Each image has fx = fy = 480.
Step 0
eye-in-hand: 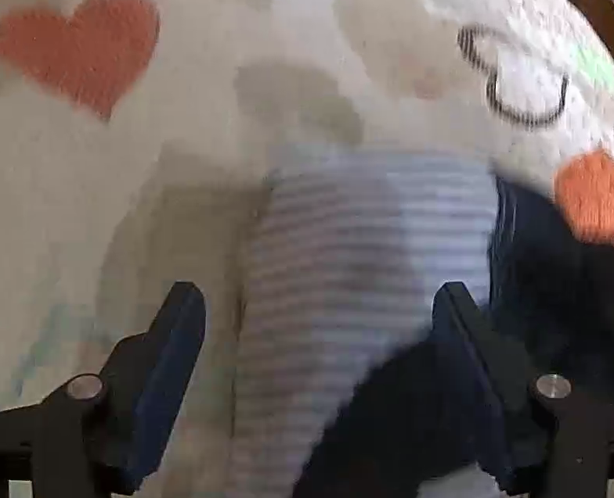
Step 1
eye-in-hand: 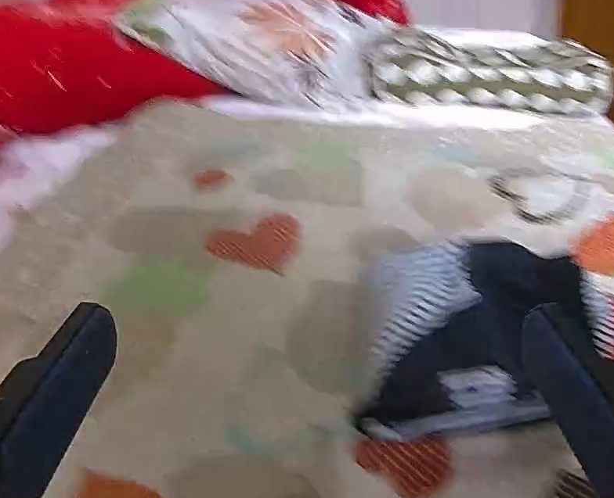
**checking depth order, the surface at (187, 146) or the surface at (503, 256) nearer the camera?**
The surface at (503, 256).

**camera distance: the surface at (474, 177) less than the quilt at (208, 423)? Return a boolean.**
False

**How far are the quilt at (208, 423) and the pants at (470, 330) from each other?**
0.175 m.

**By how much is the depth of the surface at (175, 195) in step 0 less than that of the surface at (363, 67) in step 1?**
0.619 m.

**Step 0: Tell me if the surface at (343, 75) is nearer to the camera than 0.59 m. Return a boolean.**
True

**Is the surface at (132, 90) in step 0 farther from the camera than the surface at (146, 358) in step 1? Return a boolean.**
False

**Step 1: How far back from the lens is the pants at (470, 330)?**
0.292 m.

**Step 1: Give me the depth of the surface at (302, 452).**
0.273 m.

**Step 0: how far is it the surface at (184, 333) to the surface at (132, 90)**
0.150 m.

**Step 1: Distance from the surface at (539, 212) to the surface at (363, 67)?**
0.478 m.

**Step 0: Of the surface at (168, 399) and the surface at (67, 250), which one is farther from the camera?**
The surface at (67, 250).

